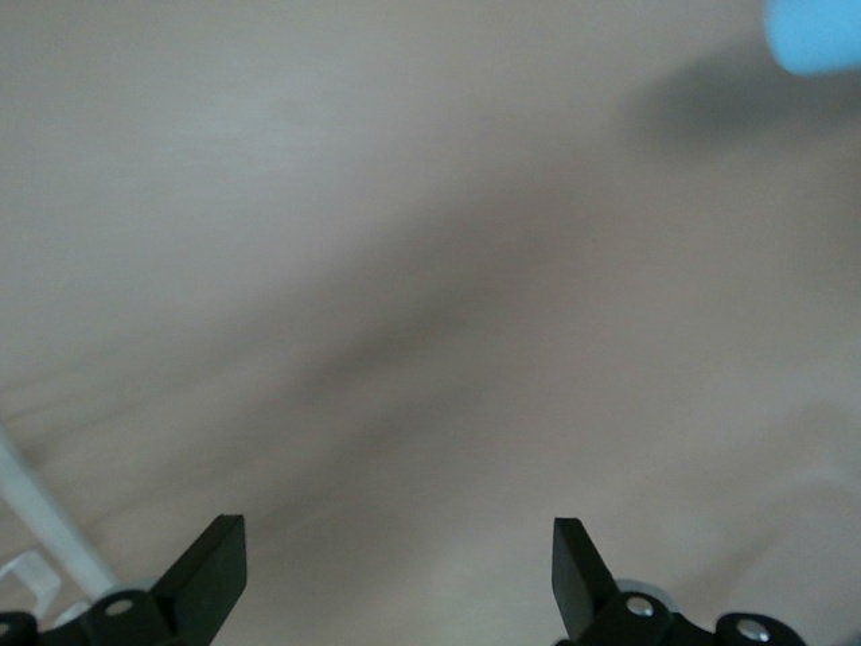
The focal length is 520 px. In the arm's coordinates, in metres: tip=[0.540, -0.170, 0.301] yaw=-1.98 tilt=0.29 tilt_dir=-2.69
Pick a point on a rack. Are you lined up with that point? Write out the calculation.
Rack: at (41, 518)
Where the gripper would land: (344, 310)
Offset right in the image ≈ -0.261 m
Offset up in the image ≈ -0.156 m
Image right, in the arm's axes = (cos(yaw), sin(yaw)) = (cos(-1.98), sin(-1.98)) = (-0.398, -0.917)
Image up, in the arm's axes = (-sin(yaw), cos(yaw)) = (0.917, -0.398)
Move = offset right * image right + offset up * image up = -0.261 * (-0.398, -0.917) + (-0.156) * (0.917, -0.398) = (-0.039, 0.301) m
Goal = tip + move = (0.540, -0.170) + (-0.039, 0.301) = (0.501, 0.131) m
Length of the move = sqrt((-0.039)^2 + 0.301^2) = 0.304 m
Lined up (within 0.02 m)? 0.304 >= 0.02, so no
